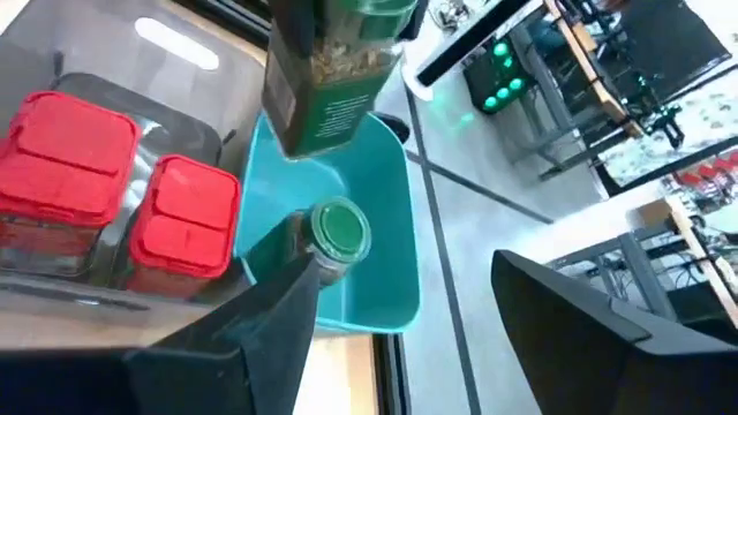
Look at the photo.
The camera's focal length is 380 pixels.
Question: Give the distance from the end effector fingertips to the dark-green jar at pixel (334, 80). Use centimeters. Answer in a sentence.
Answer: Distance from the claw tips to the dark-green jar at pixel (334, 80) is estimated at 7.4 centimetres.

